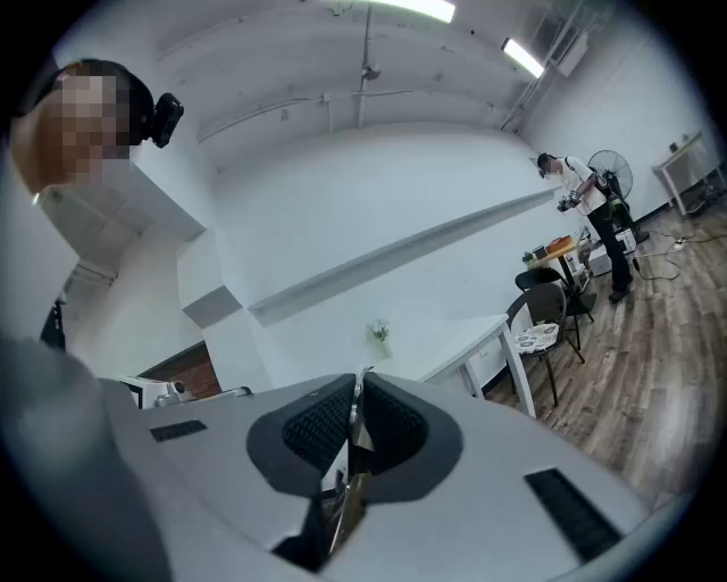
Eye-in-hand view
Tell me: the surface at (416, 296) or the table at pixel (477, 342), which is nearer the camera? table at pixel (477, 342)
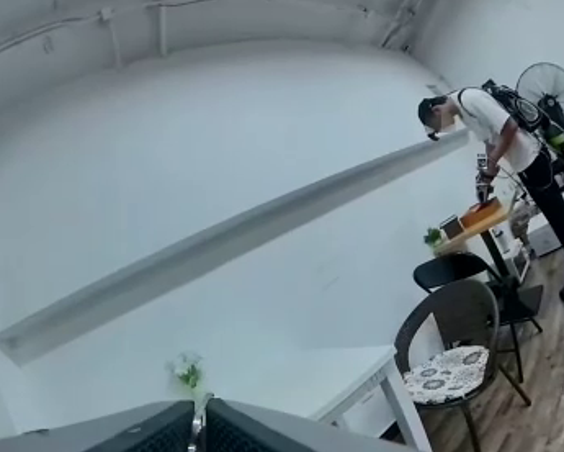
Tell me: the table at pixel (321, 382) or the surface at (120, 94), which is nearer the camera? table at pixel (321, 382)
